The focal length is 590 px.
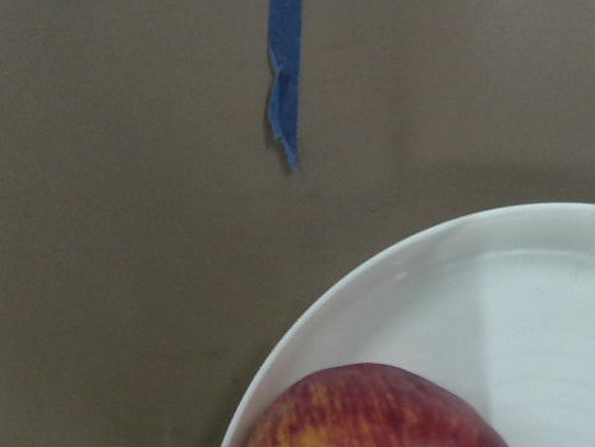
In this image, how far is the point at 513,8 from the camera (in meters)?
0.171

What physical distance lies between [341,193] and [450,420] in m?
0.072

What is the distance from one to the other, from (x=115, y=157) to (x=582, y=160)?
0.448 feet

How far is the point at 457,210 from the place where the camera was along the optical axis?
0.171 m

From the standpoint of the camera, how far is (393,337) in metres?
0.164

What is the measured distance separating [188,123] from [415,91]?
67 millimetres

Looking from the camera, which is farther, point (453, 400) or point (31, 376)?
point (31, 376)

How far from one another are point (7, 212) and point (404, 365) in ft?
0.397

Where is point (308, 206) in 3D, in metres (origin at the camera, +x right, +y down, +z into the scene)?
(0.003, -0.005, 0.173)

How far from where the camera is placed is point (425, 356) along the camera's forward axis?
0.540 ft

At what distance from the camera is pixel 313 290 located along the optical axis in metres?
0.172

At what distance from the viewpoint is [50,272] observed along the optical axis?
0.576ft

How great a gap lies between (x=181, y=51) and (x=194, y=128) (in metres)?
0.023

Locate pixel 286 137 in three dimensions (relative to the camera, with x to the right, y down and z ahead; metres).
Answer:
(-0.003, -0.025, 0.173)

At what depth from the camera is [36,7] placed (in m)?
0.177

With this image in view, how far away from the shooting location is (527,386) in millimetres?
165

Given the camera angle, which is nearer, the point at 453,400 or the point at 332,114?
the point at 453,400

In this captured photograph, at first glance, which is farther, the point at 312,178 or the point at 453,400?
the point at 312,178

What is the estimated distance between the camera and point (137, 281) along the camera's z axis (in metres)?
0.174

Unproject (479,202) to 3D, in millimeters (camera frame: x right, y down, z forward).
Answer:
(53, -6, 170)

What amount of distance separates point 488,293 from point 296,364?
0.057 meters
